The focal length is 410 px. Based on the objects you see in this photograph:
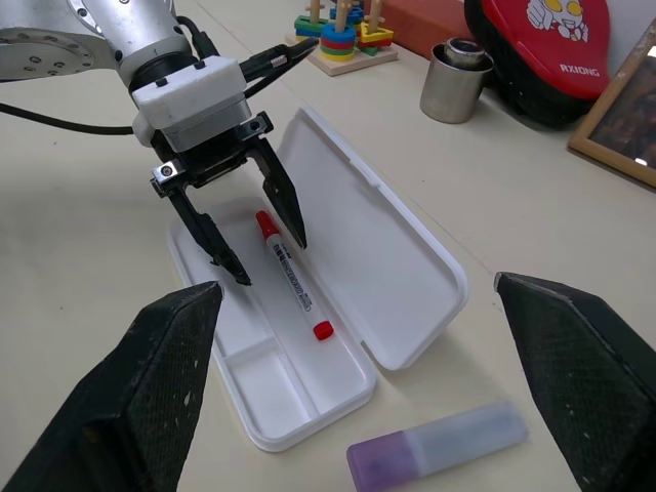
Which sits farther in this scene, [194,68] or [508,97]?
[508,97]

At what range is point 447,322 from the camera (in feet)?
0.769

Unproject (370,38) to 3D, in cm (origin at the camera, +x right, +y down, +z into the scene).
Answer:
(6.4, -29.8, 58.1)

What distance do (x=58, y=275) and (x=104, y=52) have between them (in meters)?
0.167

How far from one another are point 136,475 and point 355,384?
0.220 m

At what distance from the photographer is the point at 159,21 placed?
22.7 centimetres

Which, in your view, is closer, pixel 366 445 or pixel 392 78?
pixel 366 445

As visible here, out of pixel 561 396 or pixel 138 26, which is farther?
pixel 138 26

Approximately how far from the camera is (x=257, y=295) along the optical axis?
1.003 ft

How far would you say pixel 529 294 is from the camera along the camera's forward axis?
8.7 cm

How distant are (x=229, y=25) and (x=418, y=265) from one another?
1.911ft

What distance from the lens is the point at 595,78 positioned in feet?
1.629

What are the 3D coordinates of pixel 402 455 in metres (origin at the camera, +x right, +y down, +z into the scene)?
(0.045, 0.126, 0.239)

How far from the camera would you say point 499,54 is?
49.7cm

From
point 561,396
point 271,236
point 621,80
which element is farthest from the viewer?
point 621,80

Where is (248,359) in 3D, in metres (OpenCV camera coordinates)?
(-0.053, 0.078, 0.274)

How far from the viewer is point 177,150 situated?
0.717 feet

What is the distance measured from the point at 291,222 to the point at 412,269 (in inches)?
3.62

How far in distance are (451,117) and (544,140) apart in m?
0.126

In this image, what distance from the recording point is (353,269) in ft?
0.945

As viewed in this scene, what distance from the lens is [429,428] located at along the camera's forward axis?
0.251 m

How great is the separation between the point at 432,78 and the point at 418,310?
0.353 metres

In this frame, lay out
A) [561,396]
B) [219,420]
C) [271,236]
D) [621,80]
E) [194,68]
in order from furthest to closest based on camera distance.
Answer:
[621,80], [271,236], [219,420], [194,68], [561,396]
